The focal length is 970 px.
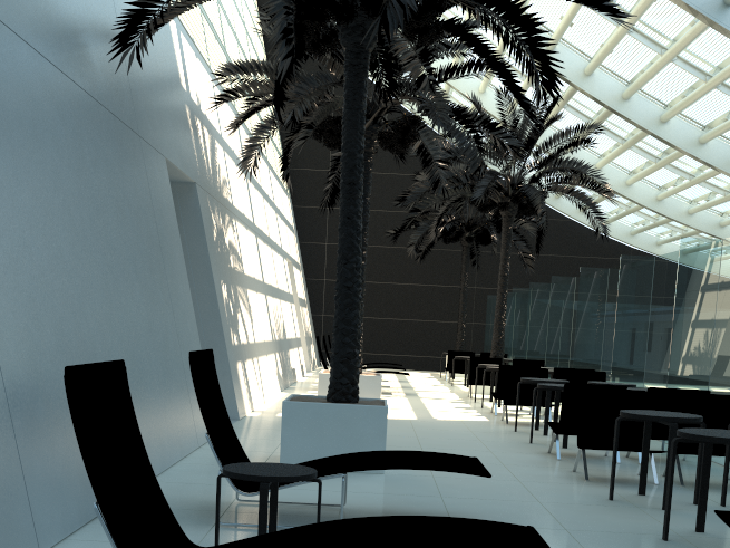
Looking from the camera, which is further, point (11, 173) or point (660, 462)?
point (660, 462)

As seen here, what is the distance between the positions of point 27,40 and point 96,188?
139 cm

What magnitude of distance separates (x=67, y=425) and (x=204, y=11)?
1363 centimetres

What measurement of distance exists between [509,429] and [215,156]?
21.3 ft

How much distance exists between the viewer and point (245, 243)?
18.3m

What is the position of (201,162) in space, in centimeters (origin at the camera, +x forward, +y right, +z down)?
(1454, -236, -157)

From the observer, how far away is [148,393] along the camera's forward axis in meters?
8.55

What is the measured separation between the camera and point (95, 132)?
28.2 ft

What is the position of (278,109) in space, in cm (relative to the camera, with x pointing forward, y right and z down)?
(1140, -97, -179)

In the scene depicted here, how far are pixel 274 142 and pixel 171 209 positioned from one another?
792 inches

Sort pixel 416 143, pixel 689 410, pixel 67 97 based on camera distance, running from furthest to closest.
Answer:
pixel 416 143
pixel 689 410
pixel 67 97

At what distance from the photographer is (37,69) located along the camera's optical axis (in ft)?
23.9

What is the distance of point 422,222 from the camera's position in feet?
113

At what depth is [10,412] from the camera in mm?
5315

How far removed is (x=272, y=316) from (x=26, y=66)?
13851mm

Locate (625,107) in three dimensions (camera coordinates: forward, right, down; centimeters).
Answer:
(2184, 559, -347)

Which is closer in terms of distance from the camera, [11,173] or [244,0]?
[11,173]

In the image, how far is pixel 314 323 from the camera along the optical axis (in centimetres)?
3432

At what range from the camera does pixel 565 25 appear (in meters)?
20.2

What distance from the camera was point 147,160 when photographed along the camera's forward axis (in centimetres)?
1062

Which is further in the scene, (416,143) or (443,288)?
(443,288)

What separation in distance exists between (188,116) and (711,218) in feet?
59.7

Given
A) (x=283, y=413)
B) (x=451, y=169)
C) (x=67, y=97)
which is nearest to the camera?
(x=67, y=97)
